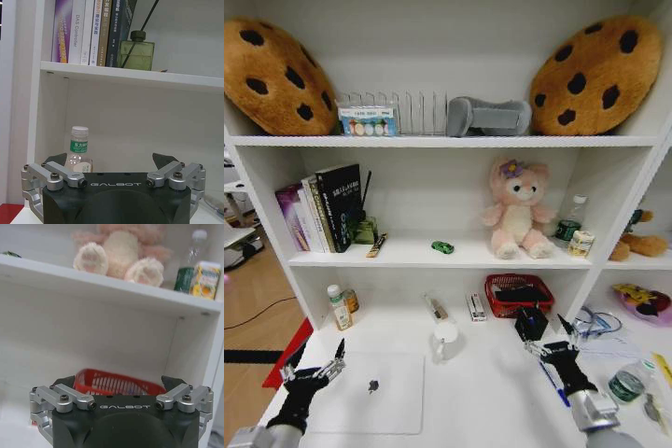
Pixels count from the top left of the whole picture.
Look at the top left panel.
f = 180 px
Input: What's the as-the-crow-flies distance from the spot at <135, 36> to the green label seen at <77, 150>?
Output: They're about 328mm apart.
Input: Estimate depth: the green label seen at <77, 150>.
Output: Its depth is about 420mm.
Input: How much distance separates the camera from the spot at <86, 163>?
Output: 421mm, roughly.
Input: How much distance separates the camera from the spot at <17, 196>?
Output: The camera is 681mm from the spot at <17, 196>.
Input: the depth at the spot at <182, 56>?
Output: About 608mm from the camera.
Input: Need depth of the spot at <132, 29> from the camera.
Output: 604mm, roughly.
